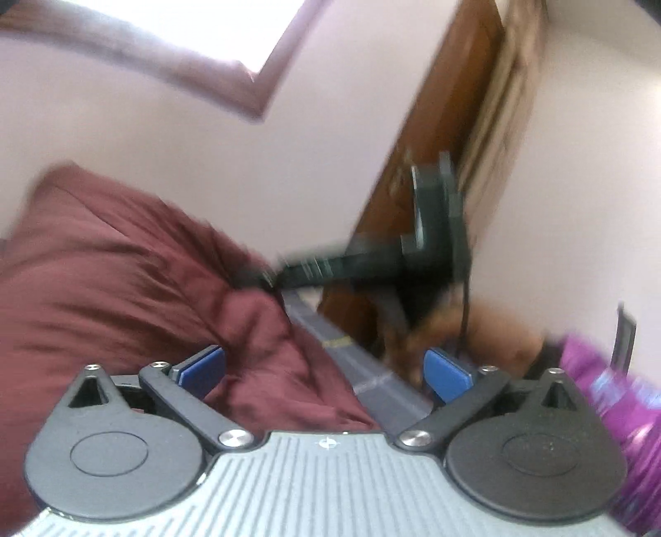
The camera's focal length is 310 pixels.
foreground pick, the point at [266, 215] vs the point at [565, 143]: The point at [266, 215].
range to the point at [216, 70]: 46.9 cm.
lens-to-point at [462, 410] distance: 7.3 cm.
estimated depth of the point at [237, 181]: 64.3 cm.
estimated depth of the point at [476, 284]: 146.8 cm.
